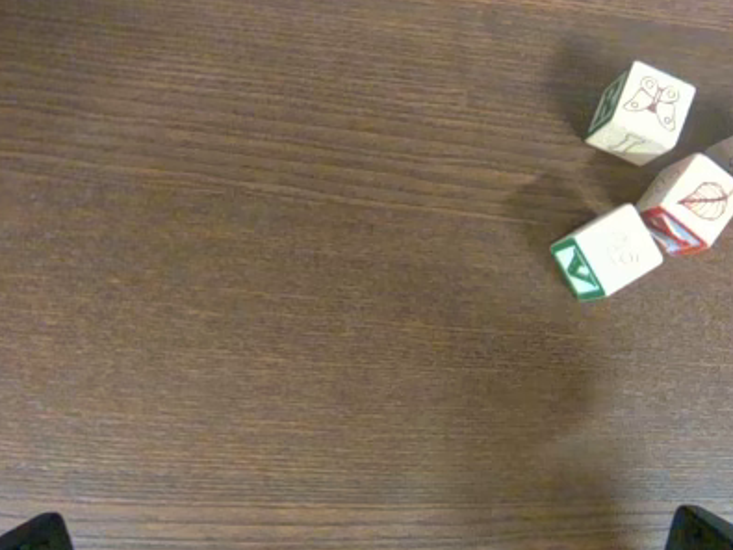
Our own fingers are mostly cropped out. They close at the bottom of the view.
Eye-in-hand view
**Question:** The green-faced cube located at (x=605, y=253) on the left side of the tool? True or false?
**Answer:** False.

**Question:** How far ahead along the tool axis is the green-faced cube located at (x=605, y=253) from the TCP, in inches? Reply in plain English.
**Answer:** The along-axis distance from the fingertips to the green-faced cube located at (x=605, y=253) works out to 6.9 inches.

